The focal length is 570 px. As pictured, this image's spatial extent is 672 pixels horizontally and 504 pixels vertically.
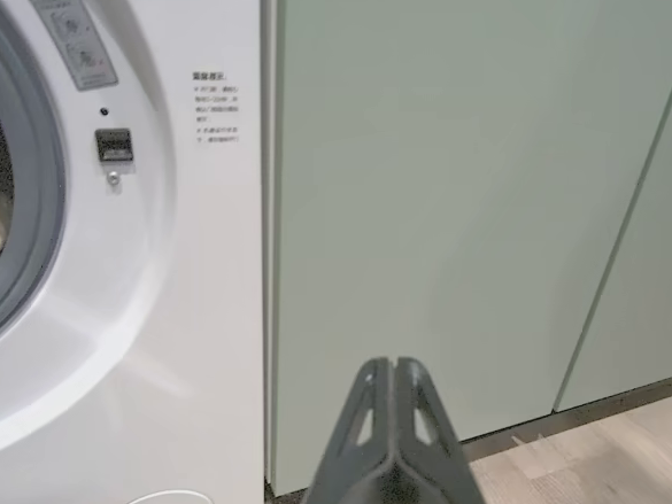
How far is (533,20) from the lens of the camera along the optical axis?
0.43 m

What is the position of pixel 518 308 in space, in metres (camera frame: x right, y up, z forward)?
(0.194, -0.061, 0.581)

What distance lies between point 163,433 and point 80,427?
0.06 m

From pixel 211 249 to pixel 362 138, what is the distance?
0.14 metres

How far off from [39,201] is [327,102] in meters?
0.20

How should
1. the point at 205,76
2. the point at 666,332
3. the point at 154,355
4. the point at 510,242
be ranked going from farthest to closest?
1. the point at 666,332
2. the point at 510,242
3. the point at 154,355
4. the point at 205,76

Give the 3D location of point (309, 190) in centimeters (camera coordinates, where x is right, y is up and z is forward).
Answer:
(-1.9, 4.5, 42.3)

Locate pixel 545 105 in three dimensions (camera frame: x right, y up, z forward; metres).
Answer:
(0.178, 0.125, 0.471)

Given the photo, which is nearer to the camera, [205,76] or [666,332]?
[205,76]

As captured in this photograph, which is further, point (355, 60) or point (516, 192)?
point (516, 192)

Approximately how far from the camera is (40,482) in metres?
0.46

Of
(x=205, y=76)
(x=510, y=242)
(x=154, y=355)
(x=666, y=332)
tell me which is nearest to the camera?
(x=205, y=76)

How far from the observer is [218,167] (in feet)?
1.28

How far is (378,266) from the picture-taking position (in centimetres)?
48.1

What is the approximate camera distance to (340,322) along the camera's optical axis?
492mm

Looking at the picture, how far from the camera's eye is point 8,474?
17.46 inches

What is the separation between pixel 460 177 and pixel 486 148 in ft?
0.11

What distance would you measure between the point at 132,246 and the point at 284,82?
155 millimetres

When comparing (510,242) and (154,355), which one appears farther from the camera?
(510,242)

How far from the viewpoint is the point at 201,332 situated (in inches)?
17.47

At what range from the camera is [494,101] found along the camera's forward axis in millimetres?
449

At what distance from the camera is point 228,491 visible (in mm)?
538

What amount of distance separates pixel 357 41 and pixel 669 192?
1.356ft
